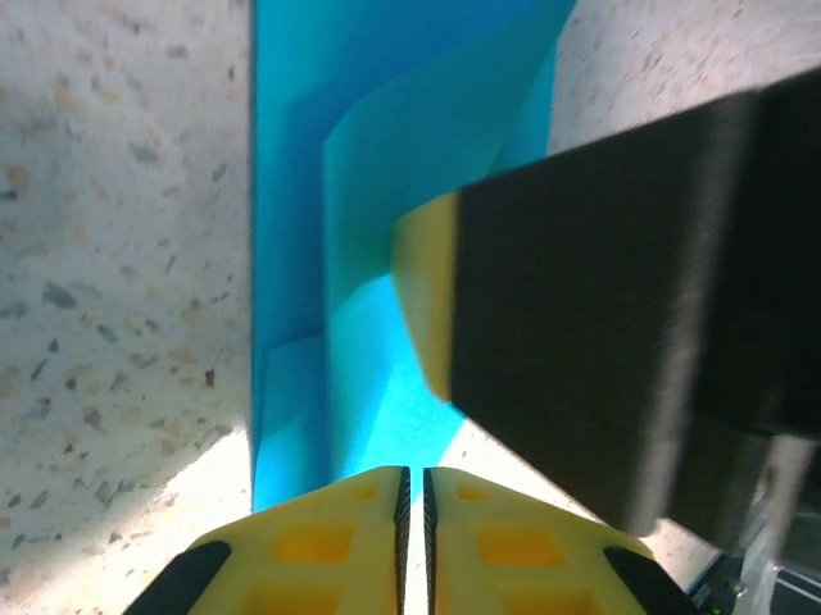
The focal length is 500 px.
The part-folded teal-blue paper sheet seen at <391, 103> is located eight centimetres from the end effector's fingertips.
